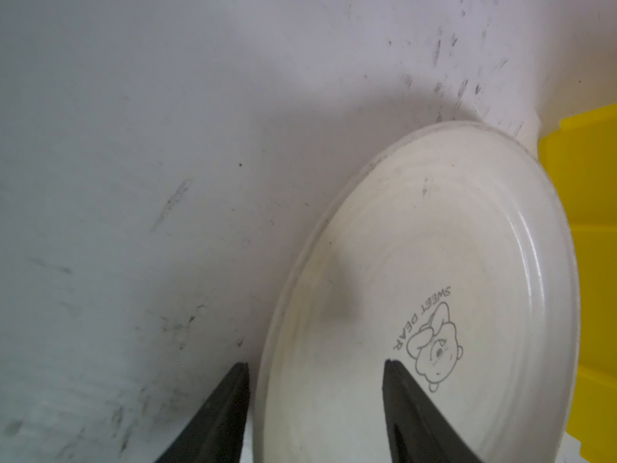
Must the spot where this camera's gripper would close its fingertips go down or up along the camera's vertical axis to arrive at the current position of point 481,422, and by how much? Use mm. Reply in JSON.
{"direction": "down", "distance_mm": 64}

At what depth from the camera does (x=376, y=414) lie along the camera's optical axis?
0.413 ft

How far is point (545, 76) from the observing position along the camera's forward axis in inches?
7.05

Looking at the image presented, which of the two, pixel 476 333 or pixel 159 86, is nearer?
pixel 159 86

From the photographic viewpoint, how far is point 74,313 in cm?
7.9

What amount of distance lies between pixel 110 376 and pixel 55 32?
0.311 feet

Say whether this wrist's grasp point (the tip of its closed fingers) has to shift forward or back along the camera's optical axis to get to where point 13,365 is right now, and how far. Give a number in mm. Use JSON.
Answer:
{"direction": "back", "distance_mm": 20}

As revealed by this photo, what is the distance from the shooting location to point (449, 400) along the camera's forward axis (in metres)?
0.15

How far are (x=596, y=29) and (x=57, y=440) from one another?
40.9cm

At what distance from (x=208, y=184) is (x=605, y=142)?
220 millimetres

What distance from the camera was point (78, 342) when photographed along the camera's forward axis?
3.14 inches

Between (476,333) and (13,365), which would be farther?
(476,333)

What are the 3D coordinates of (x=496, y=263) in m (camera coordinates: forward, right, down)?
(0.161, 0.120, 0.019)

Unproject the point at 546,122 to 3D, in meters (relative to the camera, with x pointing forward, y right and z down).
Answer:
(0.182, 0.174, -0.075)

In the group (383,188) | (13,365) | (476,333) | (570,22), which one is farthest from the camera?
(570,22)

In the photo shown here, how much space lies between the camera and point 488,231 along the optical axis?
0.15 meters

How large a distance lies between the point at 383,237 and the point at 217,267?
0.07 meters

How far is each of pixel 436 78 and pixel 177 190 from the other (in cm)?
13.8

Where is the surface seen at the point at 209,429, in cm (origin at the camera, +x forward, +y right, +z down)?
(6.6, -2.4, 4.6)

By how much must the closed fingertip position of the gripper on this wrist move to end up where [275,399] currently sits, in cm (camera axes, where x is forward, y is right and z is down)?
(0.8, -1.6, 1.1)

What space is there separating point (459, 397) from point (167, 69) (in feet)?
0.68

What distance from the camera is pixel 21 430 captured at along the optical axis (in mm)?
76

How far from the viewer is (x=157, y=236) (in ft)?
0.28

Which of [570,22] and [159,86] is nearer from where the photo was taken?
[159,86]

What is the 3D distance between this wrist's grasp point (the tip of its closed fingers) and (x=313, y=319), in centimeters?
2.2

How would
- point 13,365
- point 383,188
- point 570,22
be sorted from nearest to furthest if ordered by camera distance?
point 13,365 < point 383,188 < point 570,22

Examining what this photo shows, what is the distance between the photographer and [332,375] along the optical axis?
0.379 feet
